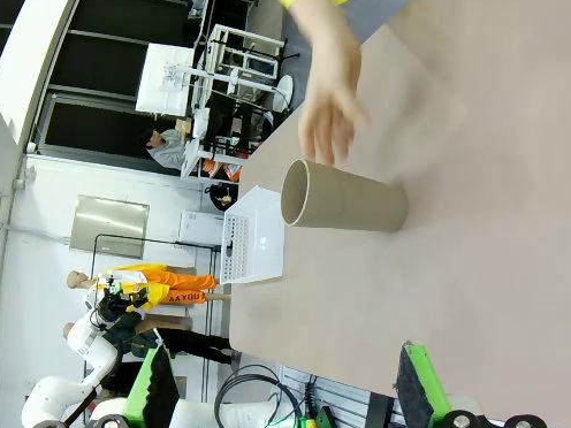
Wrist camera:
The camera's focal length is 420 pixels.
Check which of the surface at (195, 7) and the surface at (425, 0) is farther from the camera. The surface at (195, 7).
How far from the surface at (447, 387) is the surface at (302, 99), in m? ~2.99 m.
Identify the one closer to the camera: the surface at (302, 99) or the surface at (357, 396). The surface at (357, 396).
